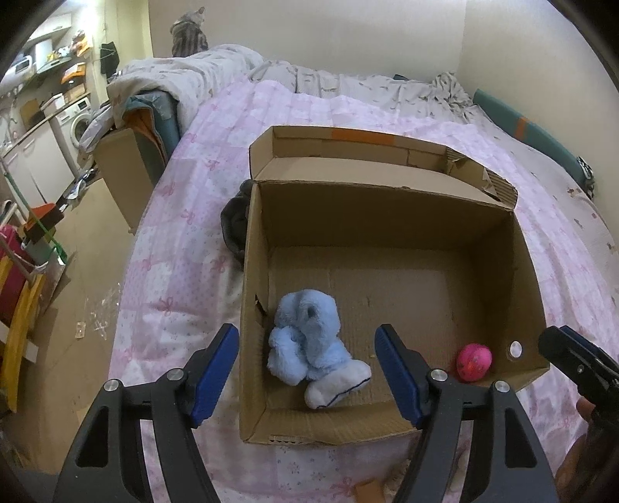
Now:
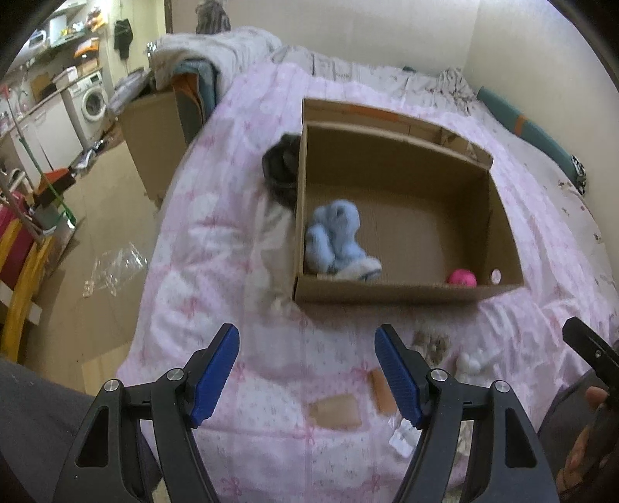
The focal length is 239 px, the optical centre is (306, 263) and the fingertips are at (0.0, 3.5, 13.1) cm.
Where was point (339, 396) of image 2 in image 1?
out of view
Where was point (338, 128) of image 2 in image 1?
[304, 180]
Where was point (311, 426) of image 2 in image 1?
out of view
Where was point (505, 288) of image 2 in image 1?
[527, 370]
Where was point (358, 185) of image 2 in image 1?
[345, 244]
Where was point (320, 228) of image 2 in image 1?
[286, 334]
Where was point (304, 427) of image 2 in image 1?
out of view
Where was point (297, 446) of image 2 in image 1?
out of view
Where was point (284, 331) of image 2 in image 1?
[252, 449]
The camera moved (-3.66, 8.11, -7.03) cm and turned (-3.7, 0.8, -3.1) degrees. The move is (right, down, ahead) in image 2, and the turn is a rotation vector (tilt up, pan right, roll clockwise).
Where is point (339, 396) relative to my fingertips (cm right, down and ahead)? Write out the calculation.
In image 1: out of view, so can't triangulate
Depth by eye: about 20.8 cm
Right of the camera: about 3.2 cm
Down from the camera: about 13.1 cm
From the fingertips = (right, down, depth) - fingertips = (3.2, 13.1, 20.8) - (0.0, 3.5, 13.1) = (3.2, 9.6, 7.7) cm
If I closed now, would that point be between the fingertips? no
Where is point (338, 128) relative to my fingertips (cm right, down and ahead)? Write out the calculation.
In image 1: (304, 180)
Lens distortion: too large to triangulate
Depth by eye: about 24.3 cm
Right of the camera: about 3.6 cm
Down from the camera: about -15.6 cm
From the fingertips = (right, down, depth) - fingertips = (3.6, -15.6, 24.3) - (0.0, 3.5, 13.1) = (3.6, -19.1, 11.2) cm
If I closed now, would that point be between the fingertips? no
